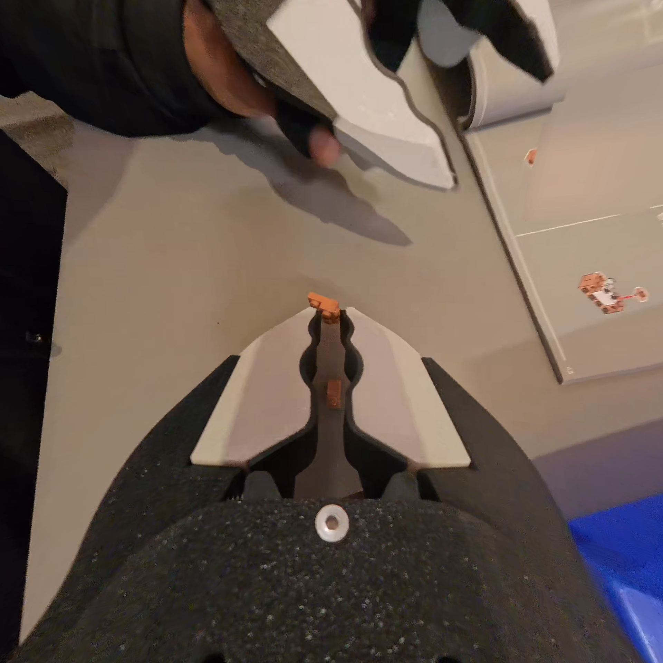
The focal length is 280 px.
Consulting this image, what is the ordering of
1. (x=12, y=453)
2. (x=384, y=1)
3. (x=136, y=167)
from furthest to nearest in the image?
(x=136, y=167), (x=12, y=453), (x=384, y=1)

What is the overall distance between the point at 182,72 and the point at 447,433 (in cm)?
24.8

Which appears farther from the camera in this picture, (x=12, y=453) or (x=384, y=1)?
(x=12, y=453)

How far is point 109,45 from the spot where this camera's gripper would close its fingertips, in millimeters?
224

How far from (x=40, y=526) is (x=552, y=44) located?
1.146 feet

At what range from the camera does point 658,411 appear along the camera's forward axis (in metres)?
0.151

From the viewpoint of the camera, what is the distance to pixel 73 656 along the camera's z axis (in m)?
0.036

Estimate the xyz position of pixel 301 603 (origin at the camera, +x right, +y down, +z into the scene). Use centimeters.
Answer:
(-0.4, 4.0, 4.1)

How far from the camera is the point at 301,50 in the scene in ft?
0.344

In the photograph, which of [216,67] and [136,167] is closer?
[216,67]

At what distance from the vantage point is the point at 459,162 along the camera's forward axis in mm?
201

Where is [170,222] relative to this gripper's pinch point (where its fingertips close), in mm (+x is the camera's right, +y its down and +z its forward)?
(-124, -74, 70)

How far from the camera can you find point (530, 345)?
16.5 cm

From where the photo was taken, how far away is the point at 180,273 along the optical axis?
202mm

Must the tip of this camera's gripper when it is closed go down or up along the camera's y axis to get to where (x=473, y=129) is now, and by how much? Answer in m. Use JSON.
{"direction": "up", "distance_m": 0.137}

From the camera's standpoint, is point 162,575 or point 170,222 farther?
point 170,222

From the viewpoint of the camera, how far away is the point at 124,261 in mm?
209

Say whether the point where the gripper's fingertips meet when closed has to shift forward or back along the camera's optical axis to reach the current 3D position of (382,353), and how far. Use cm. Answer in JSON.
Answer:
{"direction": "back", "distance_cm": 4.7}

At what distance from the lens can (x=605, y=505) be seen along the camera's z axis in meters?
0.143

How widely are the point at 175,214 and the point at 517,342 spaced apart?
25.6cm

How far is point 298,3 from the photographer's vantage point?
10.1 cm

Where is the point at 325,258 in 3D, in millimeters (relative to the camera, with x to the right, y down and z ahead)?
(-4, -51, 193)

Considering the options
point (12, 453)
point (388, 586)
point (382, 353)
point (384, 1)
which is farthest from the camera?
point (12, 453)

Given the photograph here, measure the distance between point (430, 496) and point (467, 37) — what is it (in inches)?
7.36

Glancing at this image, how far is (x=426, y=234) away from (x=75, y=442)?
0.267 meters

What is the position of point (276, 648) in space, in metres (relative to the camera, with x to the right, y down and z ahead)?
(-0.007, 0.042, 0.037)

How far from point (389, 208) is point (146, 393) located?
0.681 ft
